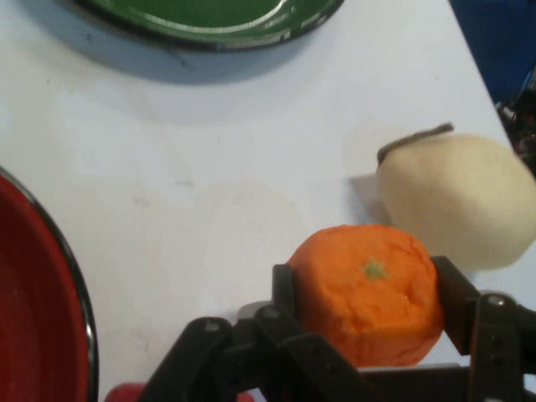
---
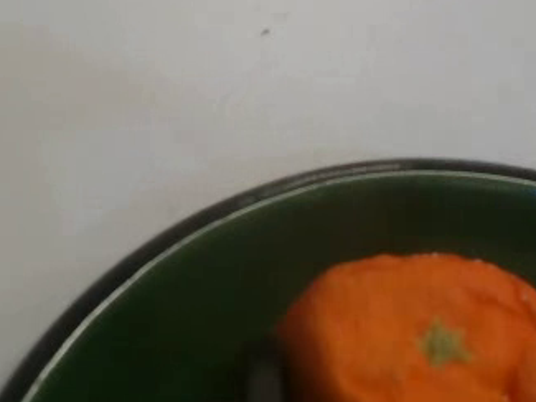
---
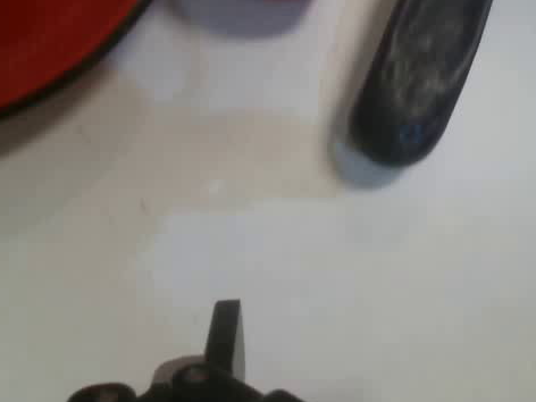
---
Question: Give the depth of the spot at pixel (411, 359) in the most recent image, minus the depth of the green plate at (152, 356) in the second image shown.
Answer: 9.5 cm

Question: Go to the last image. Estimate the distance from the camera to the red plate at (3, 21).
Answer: ~27.2 cm

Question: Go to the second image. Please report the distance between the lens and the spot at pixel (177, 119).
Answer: ~26.6 cm

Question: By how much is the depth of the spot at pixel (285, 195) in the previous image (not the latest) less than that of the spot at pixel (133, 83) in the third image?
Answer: 6.8 cm

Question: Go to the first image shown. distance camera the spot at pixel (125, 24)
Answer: ~27.6 cm

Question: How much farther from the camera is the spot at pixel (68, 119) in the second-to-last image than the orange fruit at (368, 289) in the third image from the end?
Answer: 10.0 cm

